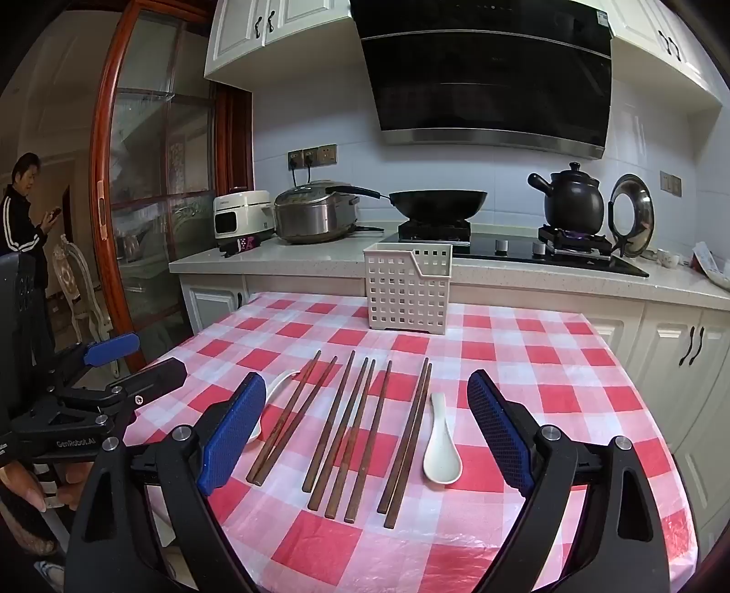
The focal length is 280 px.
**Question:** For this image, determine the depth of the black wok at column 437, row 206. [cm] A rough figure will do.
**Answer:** It's about 72 cm away.

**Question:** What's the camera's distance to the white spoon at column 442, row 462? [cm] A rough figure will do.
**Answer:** That's 22 cm.

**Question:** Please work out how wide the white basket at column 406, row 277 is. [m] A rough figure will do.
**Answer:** 0.14 m

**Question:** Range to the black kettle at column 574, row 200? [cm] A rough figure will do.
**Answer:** Maybe 60 cm.

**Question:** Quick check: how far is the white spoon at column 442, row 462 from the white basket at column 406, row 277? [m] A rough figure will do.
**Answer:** Just about 0.30 m.

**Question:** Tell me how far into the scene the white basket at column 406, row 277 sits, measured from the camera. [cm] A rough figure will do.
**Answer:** Approximately 46 cm.

